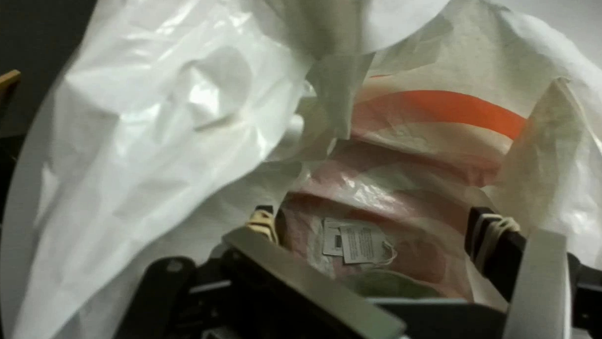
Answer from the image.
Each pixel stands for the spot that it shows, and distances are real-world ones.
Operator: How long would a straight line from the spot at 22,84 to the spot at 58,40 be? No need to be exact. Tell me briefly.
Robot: 24 centimetres or so.
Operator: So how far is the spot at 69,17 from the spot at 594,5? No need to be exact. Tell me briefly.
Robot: It's about 144 centimetres.
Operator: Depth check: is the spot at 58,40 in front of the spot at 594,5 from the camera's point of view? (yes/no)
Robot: No
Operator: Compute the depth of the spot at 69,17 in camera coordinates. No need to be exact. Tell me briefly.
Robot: About 122 centimetres.
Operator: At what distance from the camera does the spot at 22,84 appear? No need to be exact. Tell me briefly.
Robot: Its depth is about 133 centimetres.
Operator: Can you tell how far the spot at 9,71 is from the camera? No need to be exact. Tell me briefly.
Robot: I'd estimate 132 centimetres.
